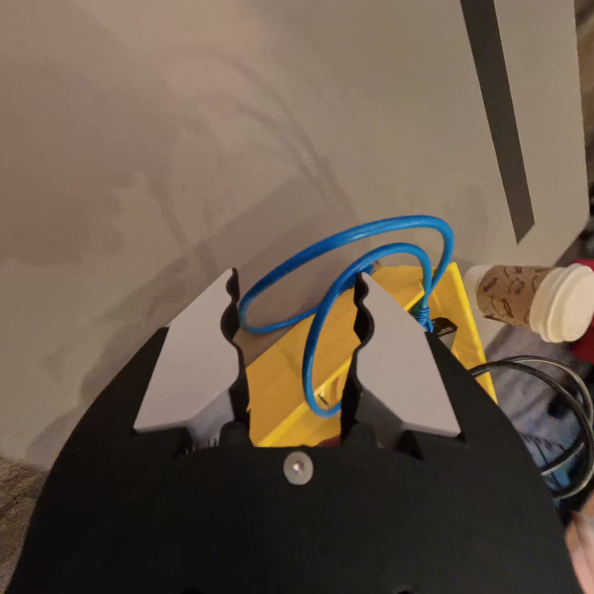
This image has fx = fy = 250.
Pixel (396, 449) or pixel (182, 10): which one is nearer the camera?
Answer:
pixel (396, 449)
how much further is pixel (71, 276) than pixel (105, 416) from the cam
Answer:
11.8 cm
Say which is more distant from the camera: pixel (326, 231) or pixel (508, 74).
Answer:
pixel (508, 74)
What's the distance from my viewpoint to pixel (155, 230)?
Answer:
19.4 cm
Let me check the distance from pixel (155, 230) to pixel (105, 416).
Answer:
16.7 cm
